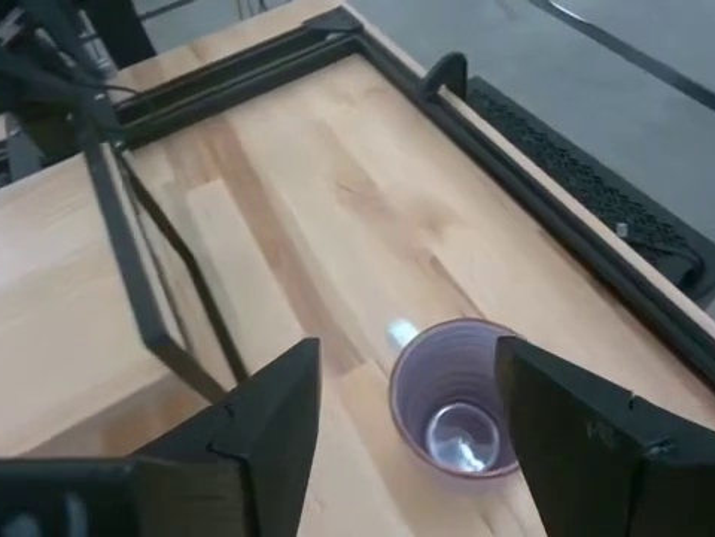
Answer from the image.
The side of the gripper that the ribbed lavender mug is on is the right.
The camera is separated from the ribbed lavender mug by 33 centimeters.
